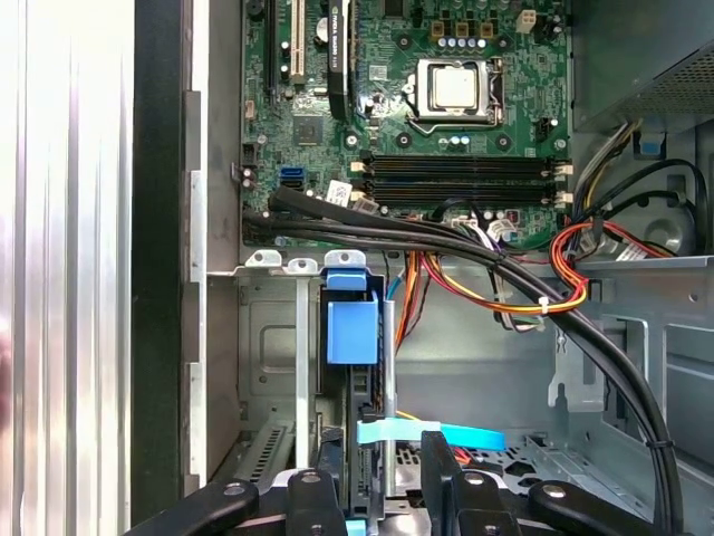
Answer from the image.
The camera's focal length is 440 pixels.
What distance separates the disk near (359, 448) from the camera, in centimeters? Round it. The disk near (359, 448) sits about 19 centimeters away.
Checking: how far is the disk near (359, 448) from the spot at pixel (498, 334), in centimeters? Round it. That's roughly 19 centimeters.
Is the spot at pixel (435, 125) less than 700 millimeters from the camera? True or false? true
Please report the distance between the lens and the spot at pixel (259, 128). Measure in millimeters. About 324 millimeters.
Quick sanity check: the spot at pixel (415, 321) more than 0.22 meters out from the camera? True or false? true
